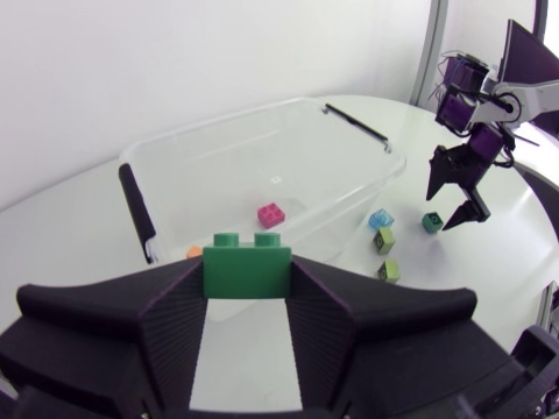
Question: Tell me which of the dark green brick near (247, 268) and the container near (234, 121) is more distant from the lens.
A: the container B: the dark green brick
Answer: A: the container

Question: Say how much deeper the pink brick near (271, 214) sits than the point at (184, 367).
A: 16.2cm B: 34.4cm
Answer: B: 34.4cm

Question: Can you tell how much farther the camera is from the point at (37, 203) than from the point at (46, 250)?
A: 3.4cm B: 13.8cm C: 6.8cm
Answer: C: 6.8cm

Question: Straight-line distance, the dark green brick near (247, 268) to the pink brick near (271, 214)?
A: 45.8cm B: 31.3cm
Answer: B: 31.3cm

